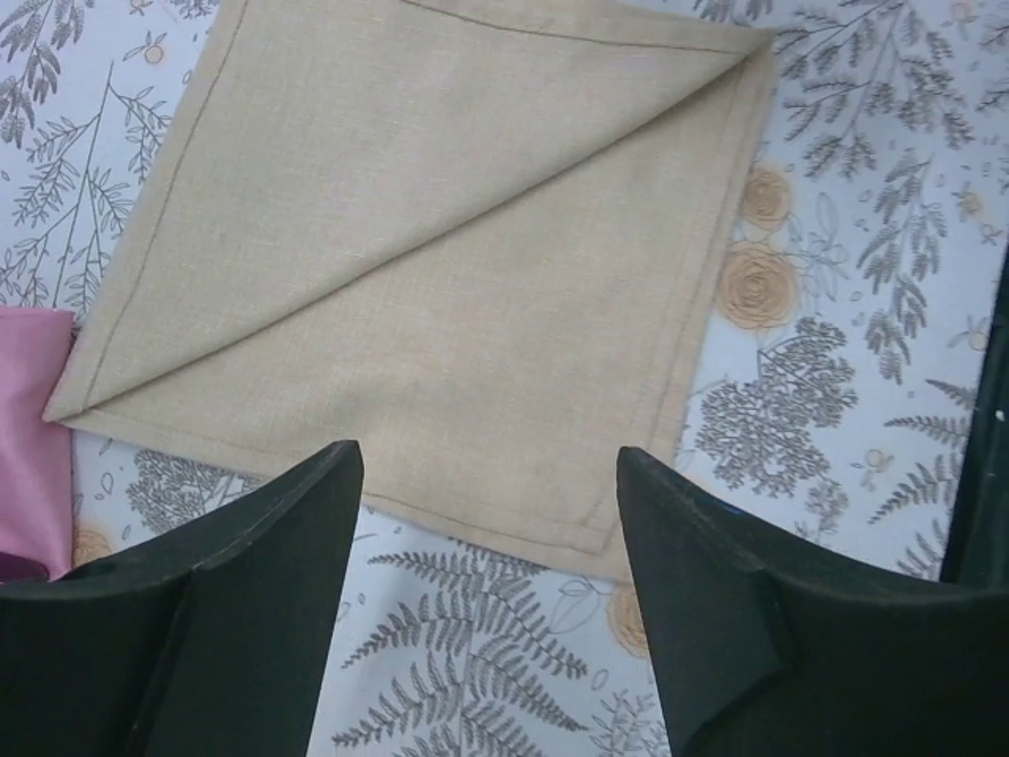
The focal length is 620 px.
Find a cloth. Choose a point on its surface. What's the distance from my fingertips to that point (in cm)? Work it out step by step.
Where the fingertips would meet: pixel (486, 459), depth ≈ 14.9 cm
Cloth: pixel (464, 287), depth ≈ 26.7 cm
Forward = object depth - fingertip depth = 26.7 - 14.9 = 11.8 cm
Right of the fingertips ≈ -1.1 cm
Down from the fingertips ≈ -5.9 cm
Straight-line distance = sqrt(forward^2 + right^2 + down^2) = sqrt(11.8^2 + (-1.1)^2 + (-5.9)^2) = 13.2 cm
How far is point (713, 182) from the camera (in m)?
0.276
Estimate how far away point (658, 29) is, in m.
0.285
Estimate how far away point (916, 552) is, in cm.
26.1
